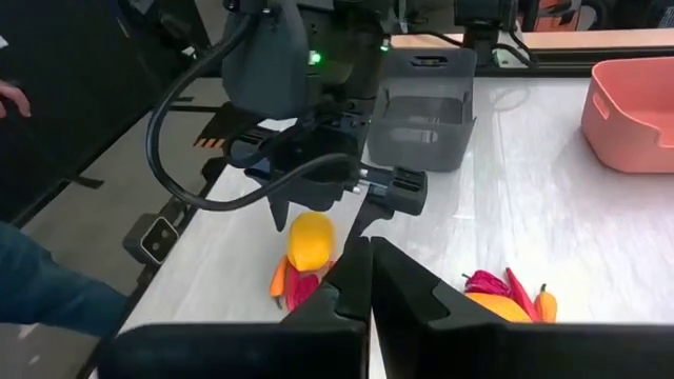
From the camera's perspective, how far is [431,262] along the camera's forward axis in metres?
0.36

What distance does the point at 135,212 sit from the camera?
1.62m

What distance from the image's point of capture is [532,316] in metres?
0.30

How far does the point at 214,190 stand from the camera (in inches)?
18.56

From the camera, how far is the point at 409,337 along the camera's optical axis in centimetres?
6.8

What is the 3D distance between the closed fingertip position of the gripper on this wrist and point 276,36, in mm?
132

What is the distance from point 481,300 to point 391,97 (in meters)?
0.39

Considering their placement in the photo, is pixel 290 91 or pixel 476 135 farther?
pixel 476 135

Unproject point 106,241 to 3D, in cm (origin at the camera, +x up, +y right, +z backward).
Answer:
(-21.7, -102.9, -150.9)

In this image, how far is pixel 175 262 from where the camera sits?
1.291 ft

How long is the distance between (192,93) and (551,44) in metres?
2.33

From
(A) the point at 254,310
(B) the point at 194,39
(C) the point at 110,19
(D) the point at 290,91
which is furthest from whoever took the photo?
(C) the point at 110,19

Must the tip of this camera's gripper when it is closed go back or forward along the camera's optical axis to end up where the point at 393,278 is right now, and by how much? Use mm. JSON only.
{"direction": "back", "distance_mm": 32}

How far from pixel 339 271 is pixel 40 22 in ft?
7.53

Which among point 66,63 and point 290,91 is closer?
point 290,91

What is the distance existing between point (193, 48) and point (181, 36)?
0.102 ft

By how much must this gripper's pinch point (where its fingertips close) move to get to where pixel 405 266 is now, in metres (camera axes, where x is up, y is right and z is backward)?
(0.000, 0.006, 0.026)

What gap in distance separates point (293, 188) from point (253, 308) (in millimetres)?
162

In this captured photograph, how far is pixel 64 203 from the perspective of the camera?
5.662ft

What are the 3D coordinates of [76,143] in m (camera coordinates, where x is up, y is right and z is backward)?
(0.270, -1.443, -1.867)

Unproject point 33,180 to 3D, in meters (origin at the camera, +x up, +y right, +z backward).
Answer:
(0.061, -1.525, -1.694)

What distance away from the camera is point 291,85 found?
0.612 feet

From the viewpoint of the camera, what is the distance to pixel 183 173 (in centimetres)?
179.1

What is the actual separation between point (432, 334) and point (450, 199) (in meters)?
0.38

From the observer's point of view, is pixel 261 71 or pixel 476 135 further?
pixel 476 135

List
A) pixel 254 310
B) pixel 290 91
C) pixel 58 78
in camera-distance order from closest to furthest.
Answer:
pixel 290 91, pixel 254 310, pixel 58 78

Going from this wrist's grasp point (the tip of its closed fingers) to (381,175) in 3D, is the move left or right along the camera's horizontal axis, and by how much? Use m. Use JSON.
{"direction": "right", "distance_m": 0.026}
